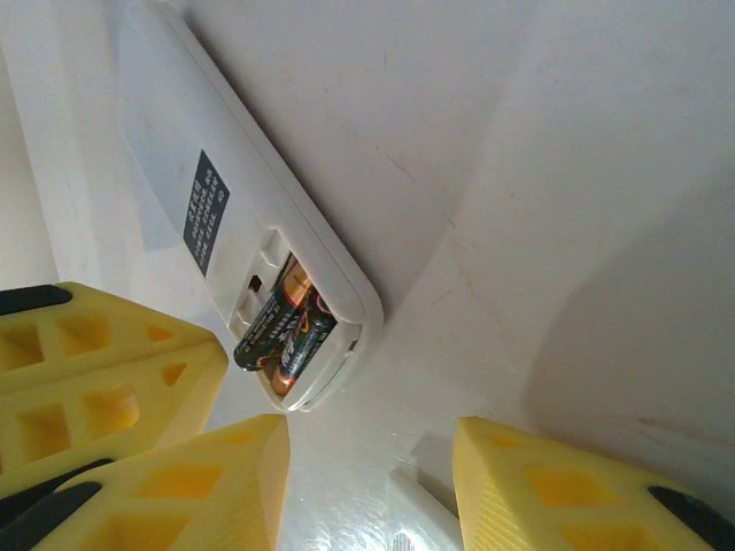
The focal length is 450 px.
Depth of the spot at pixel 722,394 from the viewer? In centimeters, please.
About 6.0 centimeters from the camera.
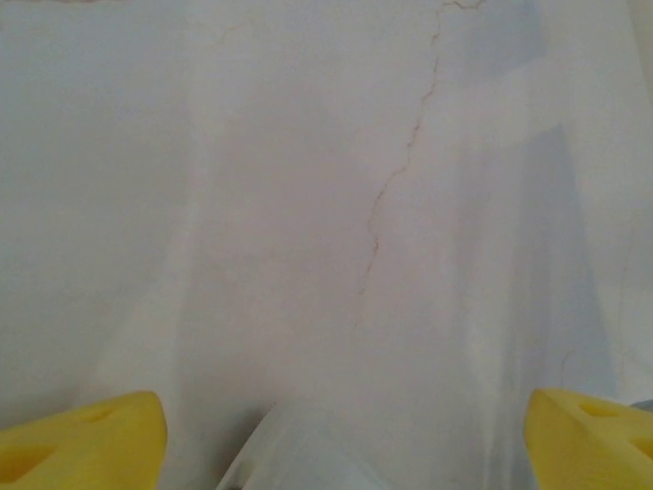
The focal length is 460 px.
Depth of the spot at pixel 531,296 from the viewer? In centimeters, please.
About 24.6 centimeters from the camera.
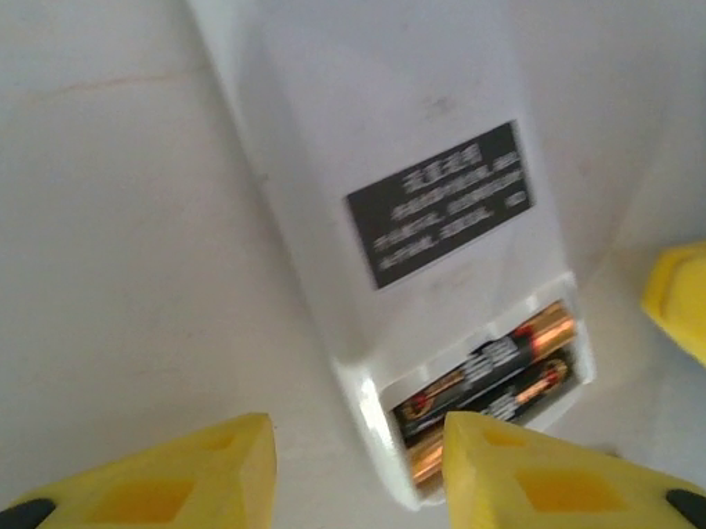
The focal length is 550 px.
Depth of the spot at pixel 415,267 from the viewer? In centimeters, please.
About 9.5 centimeters from the camera.
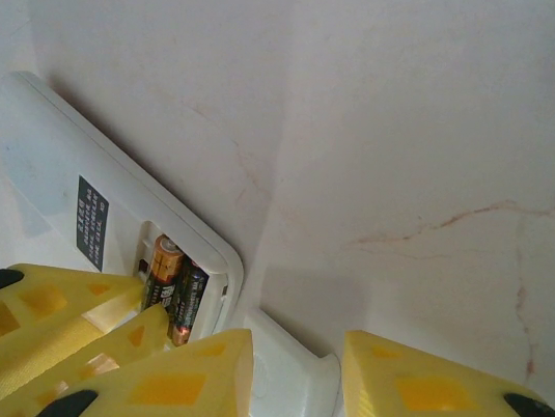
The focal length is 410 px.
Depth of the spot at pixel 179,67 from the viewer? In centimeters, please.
About 12.4 centimeters from the camera.
